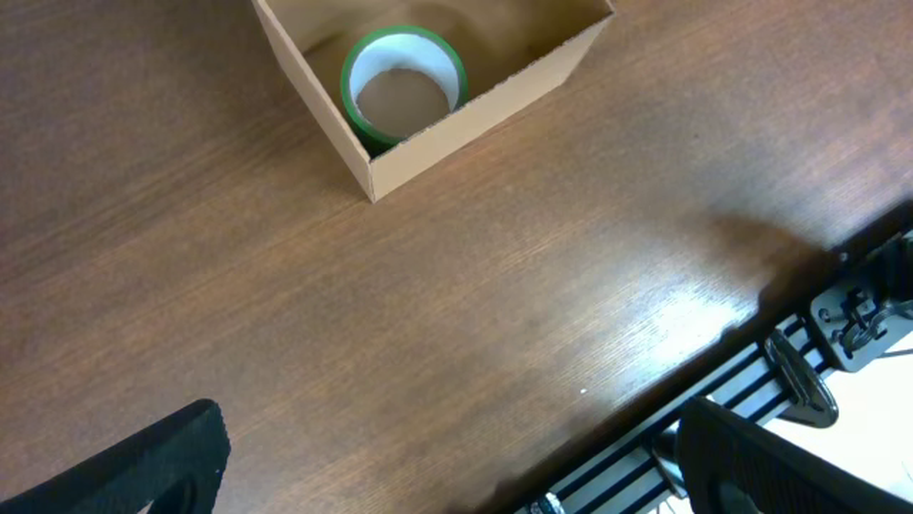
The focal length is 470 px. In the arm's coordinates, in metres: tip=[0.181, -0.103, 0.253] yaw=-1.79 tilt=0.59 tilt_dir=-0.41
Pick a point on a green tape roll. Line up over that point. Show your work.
Green tape roll: at (404, 47)
Going straight down, the gripper lands at: (412, 342)
Offset right in the picture ≈ -0.012 m
Offset up in the picture ≈ 0.220 m
Picture right, in the arm's axes = (cos(yaw), sin(yaw)) = (cos(-1.79), sin(-1.79)) = (-0.217, -0.976)
Picture up, in the arm's axes = (-sin(yaw), cos(yaw)) = (0.976, -0.217)
Move = offset right × picture right + offset up × picture up = -0.012 × (-0.217, -0.976) + 0.220 × (0.976, -0.217) = (0.217, -0.036) m
Goal = tip + move = (0.181, -0.103) + (0.217, -0.036) = (0.398, -0.139) m
Distance to move = √(0.217² + (-0.036)²) = 0.220 m
Lined up to begin with (within 0.02 m)? 0.220 ≥ 0.02, so no
